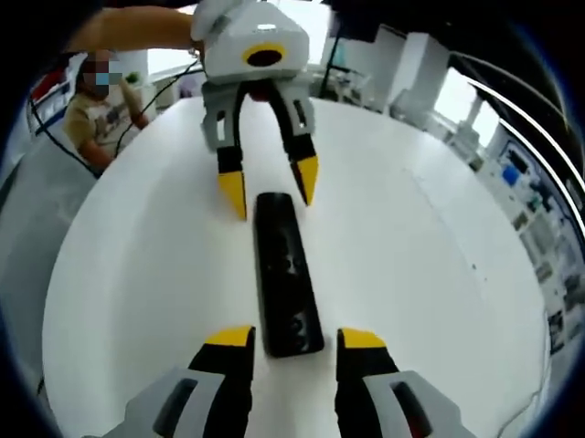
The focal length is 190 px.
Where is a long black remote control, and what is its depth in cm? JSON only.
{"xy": [293, 333], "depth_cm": 12.3}
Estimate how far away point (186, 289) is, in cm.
14.3
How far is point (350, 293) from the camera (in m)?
0.169
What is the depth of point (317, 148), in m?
0.318
